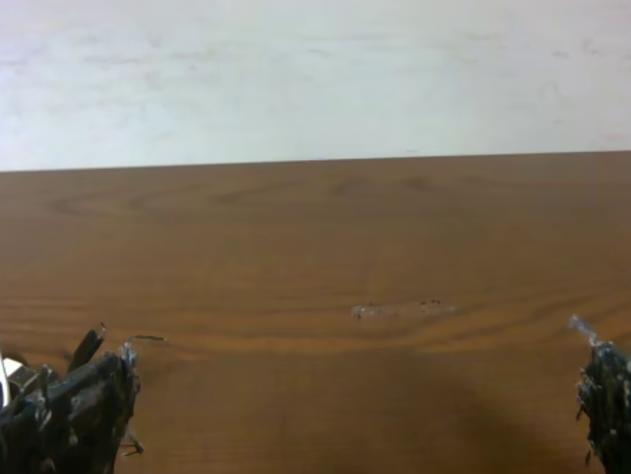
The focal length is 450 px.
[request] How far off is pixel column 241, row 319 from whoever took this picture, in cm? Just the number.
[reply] 36.0
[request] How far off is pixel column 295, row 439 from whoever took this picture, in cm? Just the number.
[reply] 26.8
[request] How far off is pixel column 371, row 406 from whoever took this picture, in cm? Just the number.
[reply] 28.3
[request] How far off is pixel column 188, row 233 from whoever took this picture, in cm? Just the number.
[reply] 47.6
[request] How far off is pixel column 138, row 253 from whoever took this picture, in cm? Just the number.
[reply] 45.1
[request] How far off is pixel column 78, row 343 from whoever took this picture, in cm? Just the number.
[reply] 35.0
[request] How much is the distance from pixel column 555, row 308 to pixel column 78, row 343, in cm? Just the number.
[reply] 36.5
